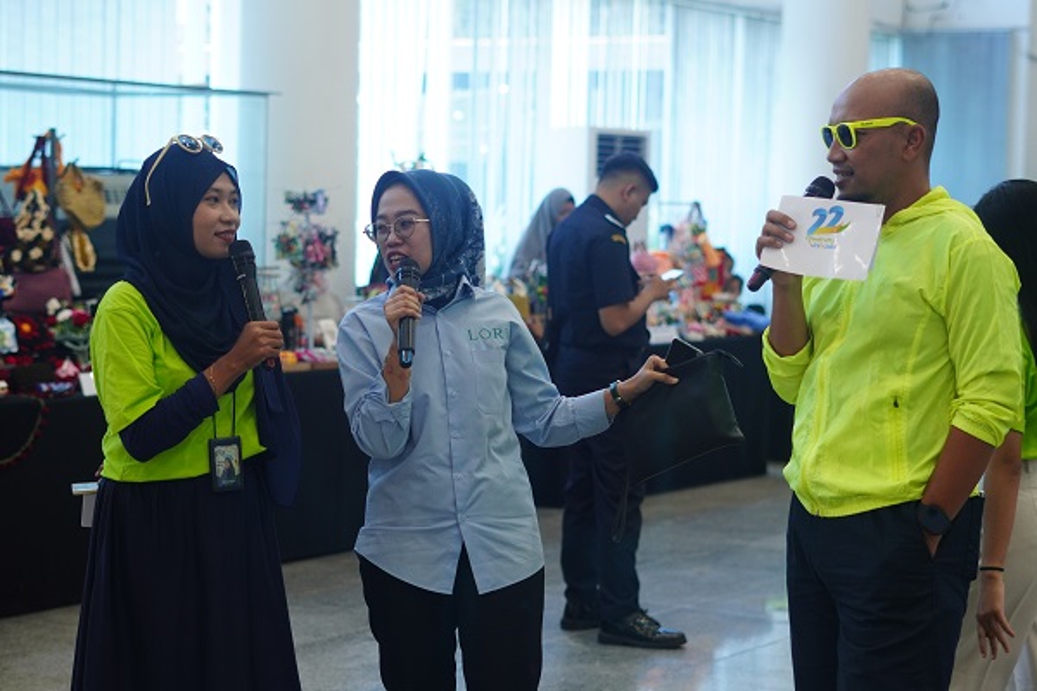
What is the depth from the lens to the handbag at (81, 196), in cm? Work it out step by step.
Edges: (81, 169), (81, 227)
Physical span across the view ~ 22.8 cm
Span in the image = 227 - 169 = 58 px
Focal length ~ 2160 px
Distance = focal length * physical span / span in the image = 2160 * 22.8 / 58 = 849.1 cm
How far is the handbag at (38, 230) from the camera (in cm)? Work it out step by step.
Edges: (30, 190), (36, 272)
Physical span across the view ~ 31.6 cm
Span in the image = sqrt((36 - 30)**2 + (272 - 190)**2) = 82 px
Distance = focal length * physical span / span in the image = 2160 * 31.6 / 82 = 832.4 cm
